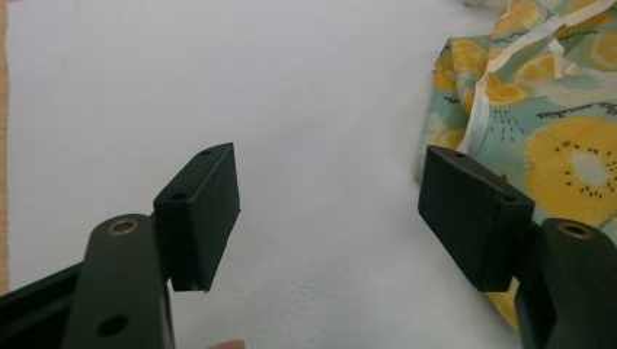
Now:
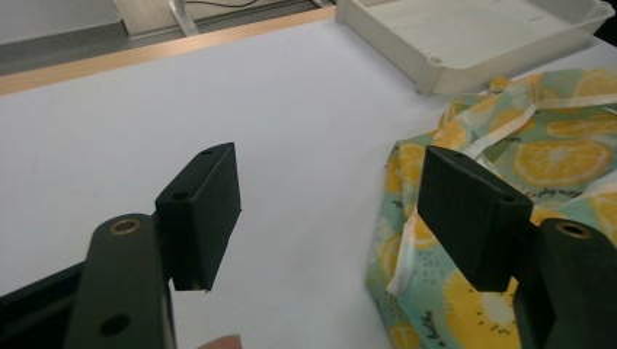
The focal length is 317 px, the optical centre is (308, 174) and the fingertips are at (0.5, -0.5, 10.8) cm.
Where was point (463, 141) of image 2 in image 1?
[536, 18]
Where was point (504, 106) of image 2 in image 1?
out of view
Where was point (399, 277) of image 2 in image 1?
[470, 137]
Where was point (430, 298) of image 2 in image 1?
[507, 158]
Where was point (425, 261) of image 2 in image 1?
[502, 118]
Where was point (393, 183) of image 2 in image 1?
[444, 82]
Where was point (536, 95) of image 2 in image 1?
out of view
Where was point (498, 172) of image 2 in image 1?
[569, 65]
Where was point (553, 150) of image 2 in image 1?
out of view
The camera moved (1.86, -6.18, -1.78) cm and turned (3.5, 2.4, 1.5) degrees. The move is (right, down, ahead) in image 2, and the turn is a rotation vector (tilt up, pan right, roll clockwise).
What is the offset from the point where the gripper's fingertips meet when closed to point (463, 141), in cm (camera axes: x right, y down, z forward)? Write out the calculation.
Same point in image 1: (536, 18)
Lens distortion: small
Corrected for the turn = (536, 18) rotated by (-3.5, -2.4, -1.5) degrees = (507, 40)
Disparity in y = 40 − 141 = -101 px
Pixels from centre = 40 − 174 = -134 px
Depth = (focal length × move down − pixels from centre × move ahead) / disparity = (317 × (-6.18) − (-134) × (-1.78)) / (-101) = (-1959.06 − 238.52) / (-101) = -2197.58 / (-101) = 21.8 cm
Right of the camera = (x − centre x) × depth / focal length = (463 − 308) × 21.8 / 317 = 10.7 cm
Down from the camera = (y − centre y) × depth / focal length = (141 − 174) × 21.8 / 317 = -2.3 cm
From the fingertips = (right, down, depth) − fingertips = (10.7, -2.3, 21.8) − (0.5, -0.5, 10.8) = (10.2, -1.8, 11.0) cm
Would the fingertips close on that exact spot? no
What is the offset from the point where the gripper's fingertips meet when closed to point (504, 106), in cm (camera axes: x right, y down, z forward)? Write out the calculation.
Same point in image 1: out of view, so can't triangulate
Estimated depth ≈ 23.5 cm
Right of the camera = (x − centre x) × depth / focal length = (504 − 308) × 23.5 / 317 = 14.5 cm
Down from the camera = (y − centre y) × depth / focal length = (106 − 174) × 23.5 / 317 = -5.0 cm
From the fingertips = (right, down, depth) − fingertips = (14.5, -5.0, 23.5) − (0.5, -0.5, 10.8) = (14.0, -4.5, 12.7) cm
Would the fingertips close on that exact spot? no
